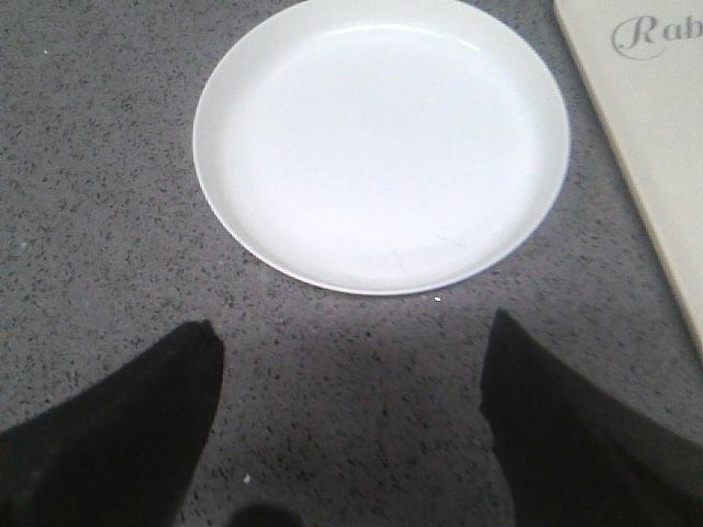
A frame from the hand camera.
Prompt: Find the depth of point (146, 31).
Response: Somewhere near 334 millimetres.

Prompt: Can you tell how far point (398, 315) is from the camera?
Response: Point (398, 315) sits about 243 millimetres away.

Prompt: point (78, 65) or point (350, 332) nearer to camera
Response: It's point (350, 332).

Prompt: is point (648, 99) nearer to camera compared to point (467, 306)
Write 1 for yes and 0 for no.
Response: 0

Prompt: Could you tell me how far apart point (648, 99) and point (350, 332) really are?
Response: Approximately 200 millimetres.

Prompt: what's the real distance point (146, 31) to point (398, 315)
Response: Straight line: 237 millimetres.

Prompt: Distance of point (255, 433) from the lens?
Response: It's 223 millimetres away.

